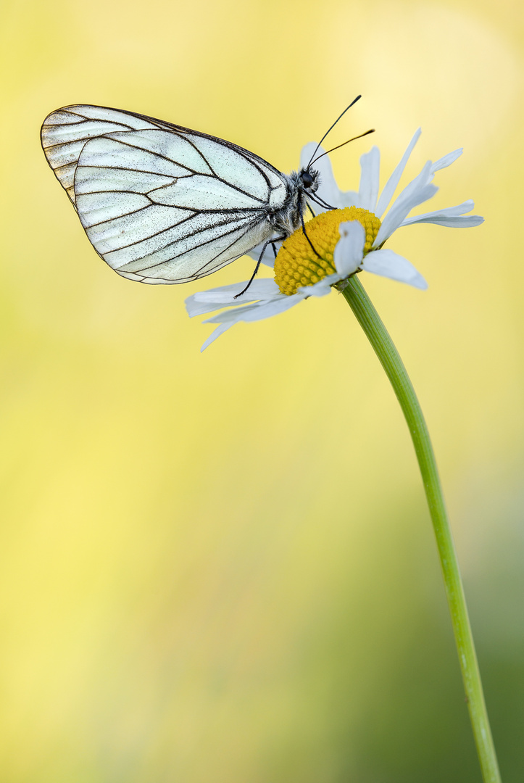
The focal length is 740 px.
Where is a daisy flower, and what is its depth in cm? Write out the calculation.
Position in the image: (336, 241)
Opposite edges: (190, 316), (461, 154)
Size in the image = √((461 - 190)² + (316 - 154)²) = 316 px
Physical size ≈ 3.7 cm
Distance = focal length · physical size / size in the image = 740 · 3.7 / 316 = 8.7 cm
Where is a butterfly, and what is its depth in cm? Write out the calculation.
Position in the image: (170, 192)
Opposite edges: (46, 156), (304, 229)
Size in the image = √((304 - 46)² + (229 - 156)²) = 268 px
Physical size ≈ 3.8 cm
Distance = focal length · physical size / size in the image = 740 · 3.8 / 268 = 10.5 cm
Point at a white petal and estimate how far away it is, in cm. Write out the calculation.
Position in the image: (256, 310)
Opposite edges: (204, 322), (304, 297)
Size in the image = √((304 - 204)² + (322 - 297)²) = 103 px
Physical size ≈ 1.2 cm
Distance = focal length · physical size / size in the image = 740 · 1.2 / 103 = 8.6 cm
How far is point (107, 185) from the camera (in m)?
0.105
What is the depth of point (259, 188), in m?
0.102
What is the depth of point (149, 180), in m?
0.105
